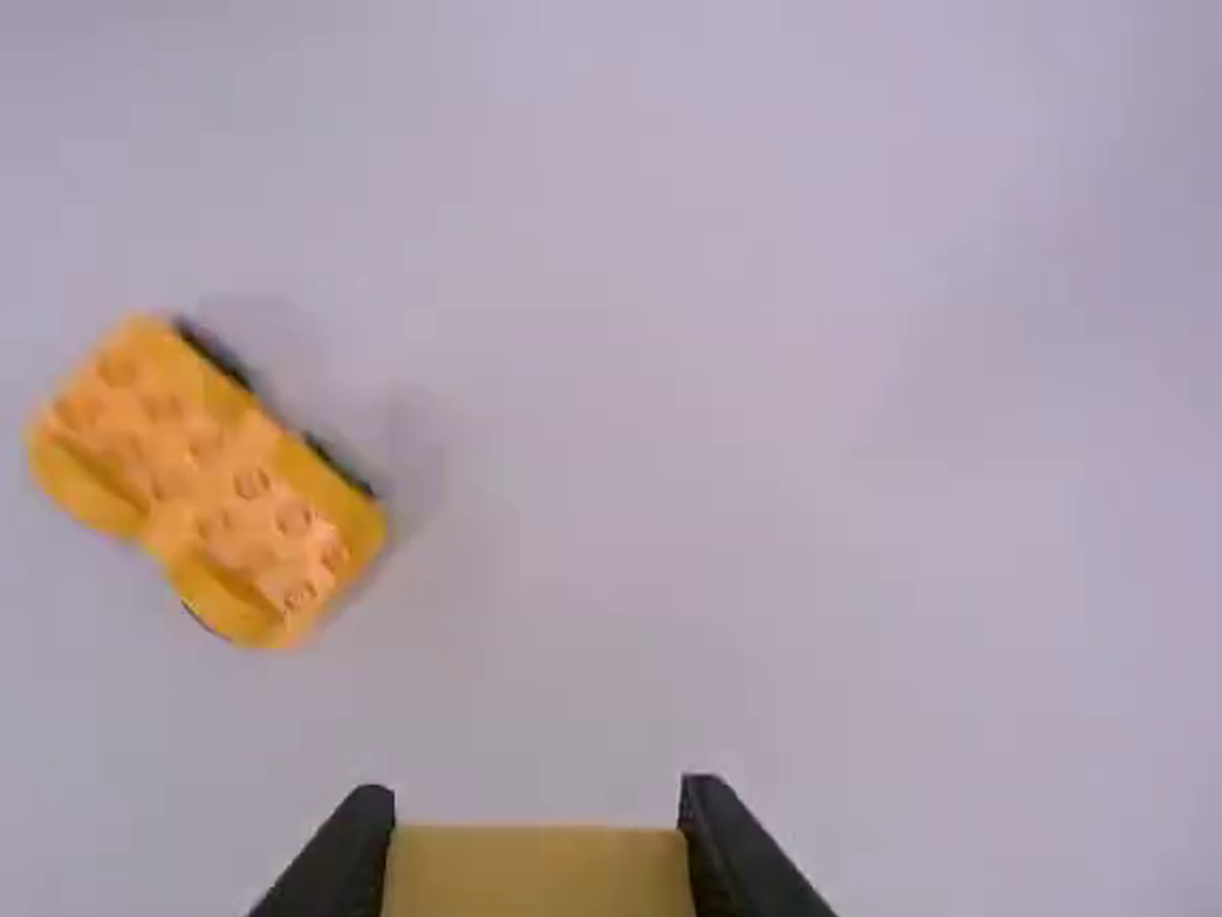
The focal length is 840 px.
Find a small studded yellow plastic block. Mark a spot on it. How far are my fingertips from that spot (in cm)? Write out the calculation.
Where the fingertips would meet: pixel (548, 828), depth ≈ 9.5 cm
Small studded yellow plastic block: pixel (152, 446), depth ≈ 23.2 cm
Ahead = object depth - fingertip depth = 23.2 - 9.5 = 13.7 cm
Right of the fingertips ≈ -10.9 cm
Down from the fingertips ≈ -5.6 cm
Distance = √(ahead² + right² + down²) = √(13.7² + (-10.9)² + (-5.6)²) = 18.4 cm
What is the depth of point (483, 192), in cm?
26.2
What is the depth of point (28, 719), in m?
0.255
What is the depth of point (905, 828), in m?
0.304
